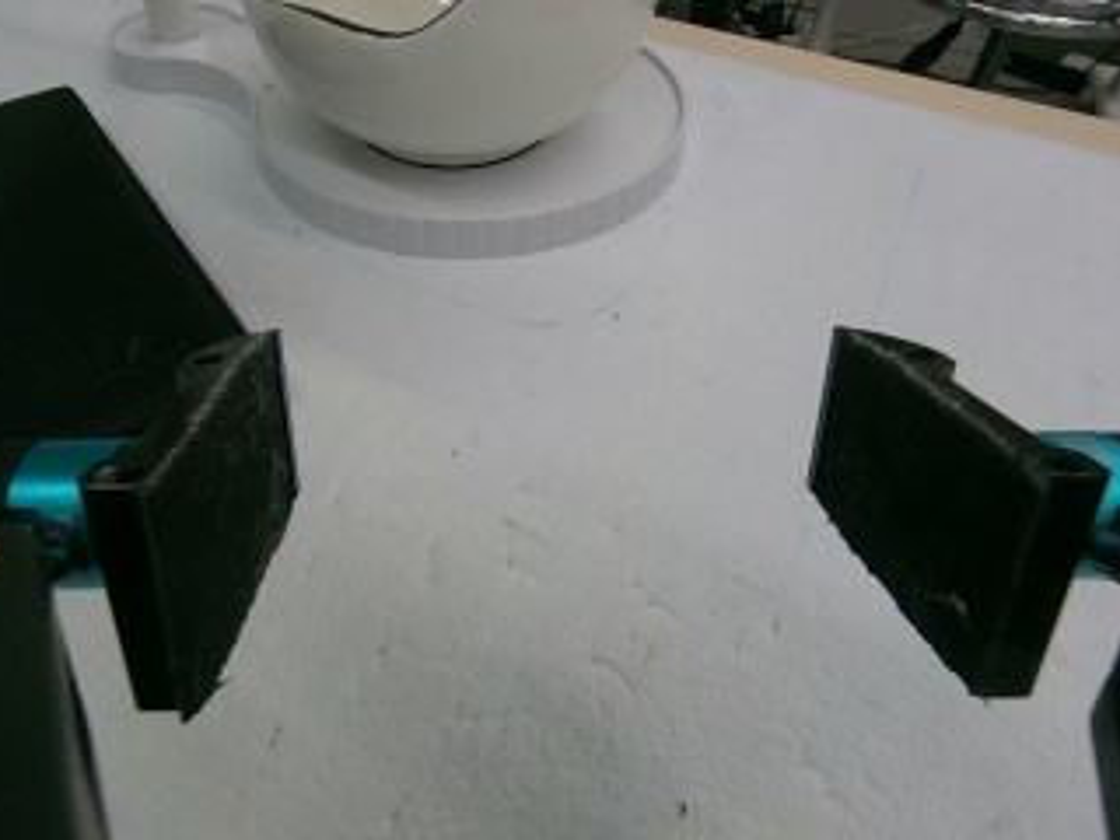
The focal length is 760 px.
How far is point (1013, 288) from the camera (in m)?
0.24
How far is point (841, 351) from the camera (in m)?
0.11
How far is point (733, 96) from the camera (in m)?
0.33
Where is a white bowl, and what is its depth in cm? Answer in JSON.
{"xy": [449, 78], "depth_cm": 21.5}
